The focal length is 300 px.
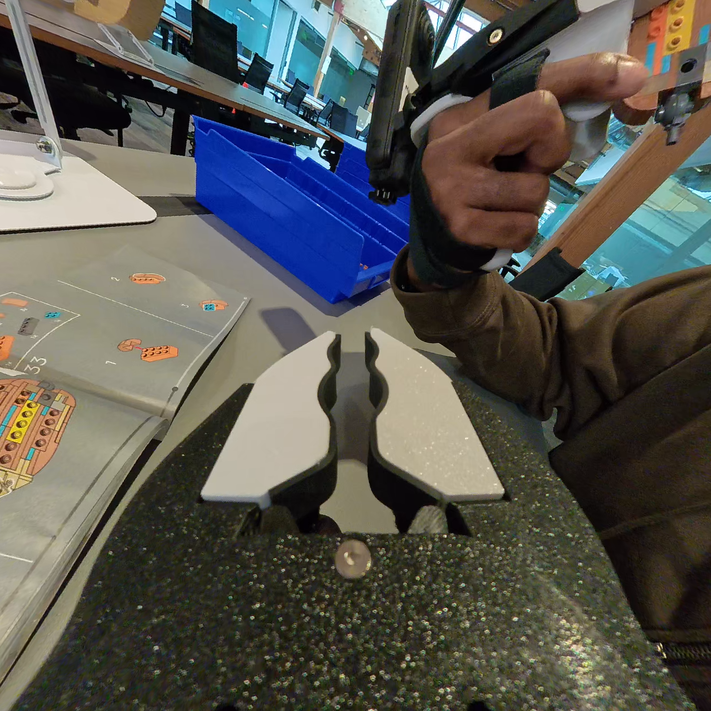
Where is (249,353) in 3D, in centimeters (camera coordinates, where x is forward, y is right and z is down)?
(27.2, -9.7, -0.2)

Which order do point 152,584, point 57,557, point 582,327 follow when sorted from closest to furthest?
point 152,584 < point 57,557 < point 582,327

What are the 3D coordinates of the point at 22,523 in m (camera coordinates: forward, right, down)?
(0.118, -0.132, 0.067)

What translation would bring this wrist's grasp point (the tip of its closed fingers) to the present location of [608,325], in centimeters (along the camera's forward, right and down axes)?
(19.4, 28.7, -2.4)

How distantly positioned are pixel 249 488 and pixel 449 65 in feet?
0.781

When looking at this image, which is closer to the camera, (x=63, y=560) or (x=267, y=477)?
(x=267, y=477)

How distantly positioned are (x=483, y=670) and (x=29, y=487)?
0.174 m

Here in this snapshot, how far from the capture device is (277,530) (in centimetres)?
5.7

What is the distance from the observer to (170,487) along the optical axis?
0.065 meters

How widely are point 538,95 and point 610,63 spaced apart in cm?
3.4

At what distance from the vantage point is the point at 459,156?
172 mm

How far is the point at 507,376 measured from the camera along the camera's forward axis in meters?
0.382

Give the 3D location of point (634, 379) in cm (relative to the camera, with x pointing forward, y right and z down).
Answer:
(31.6, 29.5, 2.5)

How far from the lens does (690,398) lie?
253mm

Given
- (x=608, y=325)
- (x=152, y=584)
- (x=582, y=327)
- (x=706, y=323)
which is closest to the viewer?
(x=152, y=584)

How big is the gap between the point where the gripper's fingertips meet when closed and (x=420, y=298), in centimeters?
16.2

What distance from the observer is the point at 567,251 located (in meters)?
1.492

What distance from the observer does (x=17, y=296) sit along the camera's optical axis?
19.0 centimetres

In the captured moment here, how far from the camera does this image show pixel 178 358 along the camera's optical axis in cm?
20.8

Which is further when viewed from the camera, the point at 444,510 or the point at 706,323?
the point at 706,323

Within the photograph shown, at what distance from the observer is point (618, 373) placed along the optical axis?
0.328 meters

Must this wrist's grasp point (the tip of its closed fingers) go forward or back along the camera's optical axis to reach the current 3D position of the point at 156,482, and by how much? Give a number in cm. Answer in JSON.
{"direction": "back", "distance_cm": 7.8}

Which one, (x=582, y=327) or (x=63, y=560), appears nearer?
(x=63, y=560)

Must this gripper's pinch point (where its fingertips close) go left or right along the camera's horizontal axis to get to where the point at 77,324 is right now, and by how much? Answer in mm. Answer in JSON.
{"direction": "left", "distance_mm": 179}

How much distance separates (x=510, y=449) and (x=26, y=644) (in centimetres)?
18.9

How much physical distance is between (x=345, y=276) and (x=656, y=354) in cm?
33.4

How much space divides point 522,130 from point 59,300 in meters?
0.302
